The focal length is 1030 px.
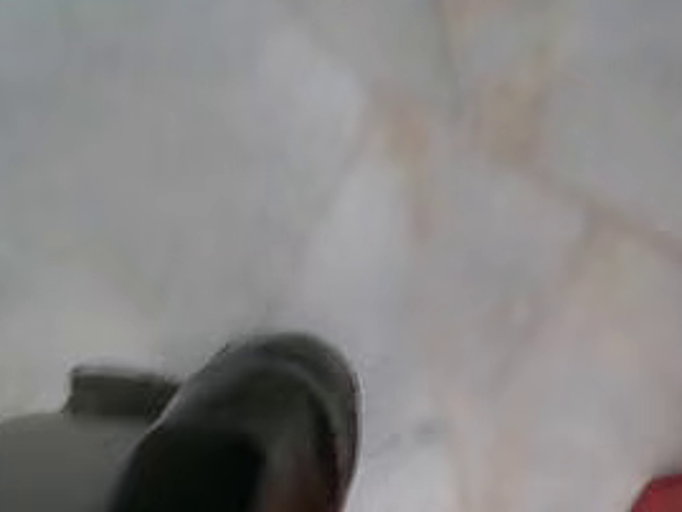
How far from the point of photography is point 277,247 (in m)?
0.64

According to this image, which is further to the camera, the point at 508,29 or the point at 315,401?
the point at 508,29

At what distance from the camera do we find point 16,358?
64.8 centimetres

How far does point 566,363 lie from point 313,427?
569mm

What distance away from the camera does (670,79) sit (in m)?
0.63

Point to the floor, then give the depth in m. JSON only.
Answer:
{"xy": [125, 77], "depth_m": 0.642}

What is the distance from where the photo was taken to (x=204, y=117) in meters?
0.64

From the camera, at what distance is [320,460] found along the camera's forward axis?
8.8 centimetres

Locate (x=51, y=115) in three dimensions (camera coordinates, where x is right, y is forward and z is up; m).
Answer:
(-0.172, 0.644, 0.083)

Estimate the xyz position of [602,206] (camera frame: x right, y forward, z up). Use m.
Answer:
(0.162, 0.631, 0.030)

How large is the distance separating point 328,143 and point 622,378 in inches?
9.23

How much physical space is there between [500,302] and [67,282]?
26.7 cm

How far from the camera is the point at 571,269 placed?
24.90 inches

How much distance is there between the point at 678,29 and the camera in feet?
2.06

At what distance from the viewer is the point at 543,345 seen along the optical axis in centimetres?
63.4

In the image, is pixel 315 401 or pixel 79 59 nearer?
pixel 315 401
